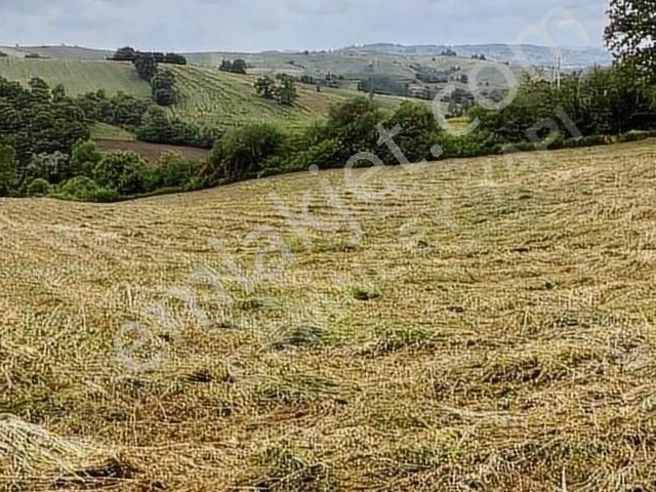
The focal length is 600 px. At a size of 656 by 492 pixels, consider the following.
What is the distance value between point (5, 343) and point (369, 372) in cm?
323

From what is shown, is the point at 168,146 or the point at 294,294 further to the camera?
the point at 168,146

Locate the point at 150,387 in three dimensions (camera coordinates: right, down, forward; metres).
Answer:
(-1.27, 1.01, 4.53)

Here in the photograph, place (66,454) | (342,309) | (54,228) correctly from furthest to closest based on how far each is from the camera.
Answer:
1. (54,228)
2. (342,309)
3. (66,454)

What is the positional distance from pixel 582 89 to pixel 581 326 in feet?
96.8

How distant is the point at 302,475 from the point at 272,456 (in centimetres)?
29

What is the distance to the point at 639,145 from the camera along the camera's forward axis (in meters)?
25.8

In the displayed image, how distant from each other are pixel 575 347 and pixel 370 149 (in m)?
34.9

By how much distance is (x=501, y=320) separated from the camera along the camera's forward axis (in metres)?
5.48

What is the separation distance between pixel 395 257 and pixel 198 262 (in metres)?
3.20

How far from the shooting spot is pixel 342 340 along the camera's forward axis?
5304 millimetres

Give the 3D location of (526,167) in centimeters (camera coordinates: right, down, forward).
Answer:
(835, -334, 2414)

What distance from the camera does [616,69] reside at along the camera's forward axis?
19.8m

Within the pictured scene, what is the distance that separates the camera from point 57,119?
2761 inches

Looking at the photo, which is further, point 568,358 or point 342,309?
point 342,309

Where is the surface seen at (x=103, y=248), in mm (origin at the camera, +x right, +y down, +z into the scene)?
(-4335, -10, 12063)

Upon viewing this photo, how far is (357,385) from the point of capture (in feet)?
14.4

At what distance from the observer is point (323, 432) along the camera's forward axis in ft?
12.2

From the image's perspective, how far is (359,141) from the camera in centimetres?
3946

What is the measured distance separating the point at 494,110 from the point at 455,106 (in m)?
5.54

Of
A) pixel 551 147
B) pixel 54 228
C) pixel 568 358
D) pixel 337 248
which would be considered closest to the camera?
pixel 568 358

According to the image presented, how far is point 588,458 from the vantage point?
10.6 ft

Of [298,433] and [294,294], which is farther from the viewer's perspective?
[294,294]
